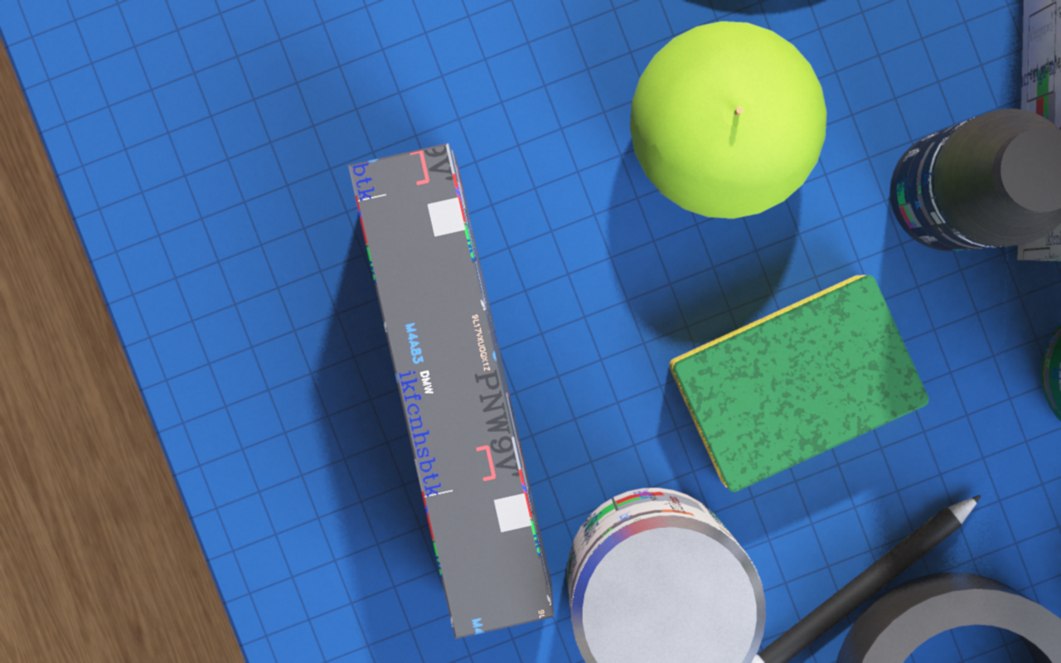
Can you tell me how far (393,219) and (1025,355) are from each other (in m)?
0.288

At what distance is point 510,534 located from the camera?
2.476 feet

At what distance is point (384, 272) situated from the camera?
0.753 meters

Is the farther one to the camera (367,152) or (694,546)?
(367,152)

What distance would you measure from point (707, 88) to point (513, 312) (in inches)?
5.47

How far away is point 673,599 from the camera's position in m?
0.735

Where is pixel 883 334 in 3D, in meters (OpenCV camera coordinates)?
(0.148, 0.001, 0.812)

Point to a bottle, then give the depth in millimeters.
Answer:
(981, 182), 711 millimeters

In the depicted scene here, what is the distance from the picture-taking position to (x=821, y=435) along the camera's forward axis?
81.3cm

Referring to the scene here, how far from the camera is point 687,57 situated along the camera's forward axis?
2.547 ft

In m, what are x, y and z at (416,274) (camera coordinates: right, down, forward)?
(-0.044, -0.022, 0.753)

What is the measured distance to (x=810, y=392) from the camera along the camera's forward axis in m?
0.812

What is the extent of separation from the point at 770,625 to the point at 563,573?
9.3cm

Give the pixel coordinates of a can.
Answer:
(662, 584)

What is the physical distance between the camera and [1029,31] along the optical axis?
82.8 cm

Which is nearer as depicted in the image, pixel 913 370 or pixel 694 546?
pixel 694 546

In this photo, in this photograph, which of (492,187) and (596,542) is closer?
(596,542)

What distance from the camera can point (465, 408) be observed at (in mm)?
754

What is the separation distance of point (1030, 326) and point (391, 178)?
0.291m
